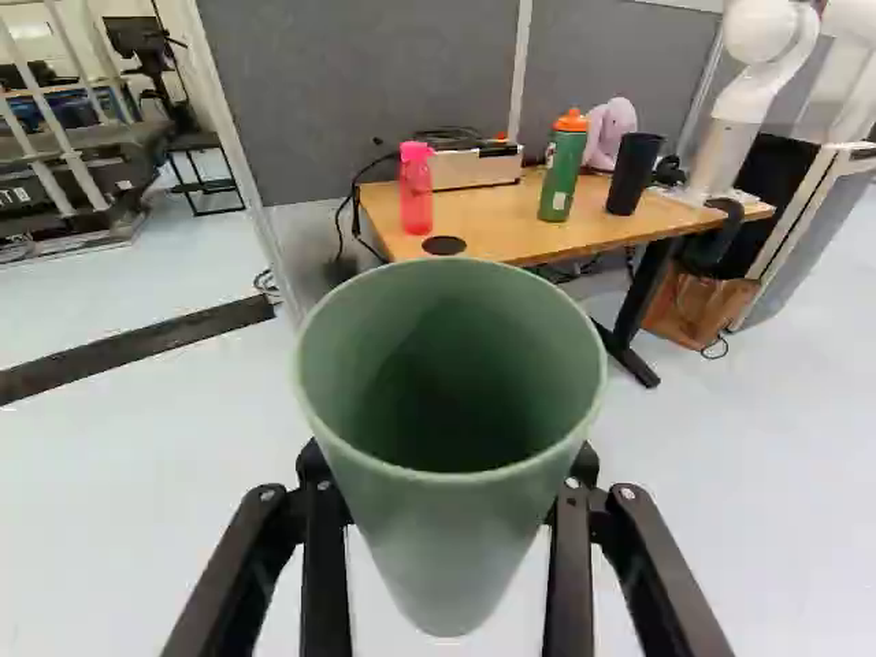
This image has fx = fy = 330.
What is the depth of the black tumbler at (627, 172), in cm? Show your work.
True size ≈ 8.3 cm
Endpoints: (615, 169), (650, 178)
Size in the image = sqrt((650 - 615)^2 + (178 - 169)^2) = 36 px
Depth = focal length * true size / size in the image = 330 * 8.3 / 36 = 76.1 cm
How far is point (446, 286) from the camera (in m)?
0.116
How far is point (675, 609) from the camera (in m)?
0.083
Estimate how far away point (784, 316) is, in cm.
173.9
